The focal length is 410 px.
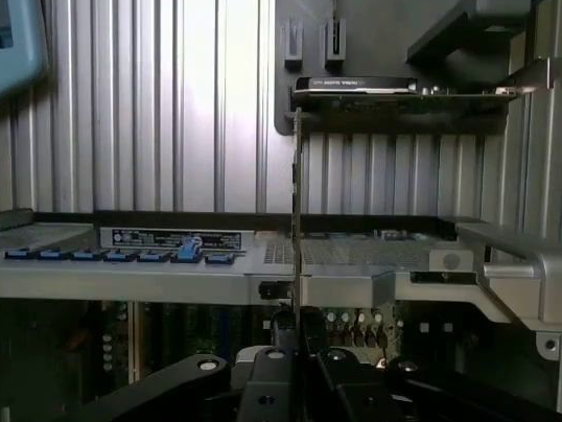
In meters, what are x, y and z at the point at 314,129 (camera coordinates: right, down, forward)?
(0.031, -0.074, 0.373)

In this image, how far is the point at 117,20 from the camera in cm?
36.6

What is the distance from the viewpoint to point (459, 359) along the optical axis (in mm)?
377

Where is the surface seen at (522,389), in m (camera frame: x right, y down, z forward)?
(0.155, 0.114, 0.272)

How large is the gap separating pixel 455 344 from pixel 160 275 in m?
0.286

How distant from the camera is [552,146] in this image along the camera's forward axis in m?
0.379

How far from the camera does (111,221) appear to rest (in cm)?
37.1

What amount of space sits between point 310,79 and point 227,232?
0.503 ft

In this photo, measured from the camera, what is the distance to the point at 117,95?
1.224 feet

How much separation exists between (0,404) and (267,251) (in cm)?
19.6

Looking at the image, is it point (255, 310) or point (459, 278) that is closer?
point (459, 278)

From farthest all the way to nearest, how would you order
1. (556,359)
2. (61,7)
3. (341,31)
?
(61,7) → (341,31) → (556,359)

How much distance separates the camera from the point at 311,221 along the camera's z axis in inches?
14.61

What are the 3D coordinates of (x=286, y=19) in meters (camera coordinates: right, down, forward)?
(0.005, -0.167, 0.353)

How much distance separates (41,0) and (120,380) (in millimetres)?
364

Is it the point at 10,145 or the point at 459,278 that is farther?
the point at 10,145

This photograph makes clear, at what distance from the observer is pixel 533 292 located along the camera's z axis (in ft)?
0.736

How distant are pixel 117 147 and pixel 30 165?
8.7cm

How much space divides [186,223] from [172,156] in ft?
0.211

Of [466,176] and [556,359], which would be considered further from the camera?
[466,176]

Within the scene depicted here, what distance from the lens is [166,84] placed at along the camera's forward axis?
1.221ft

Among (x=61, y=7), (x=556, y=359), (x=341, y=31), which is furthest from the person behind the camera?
(x=61, y=7)

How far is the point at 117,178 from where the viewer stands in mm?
380
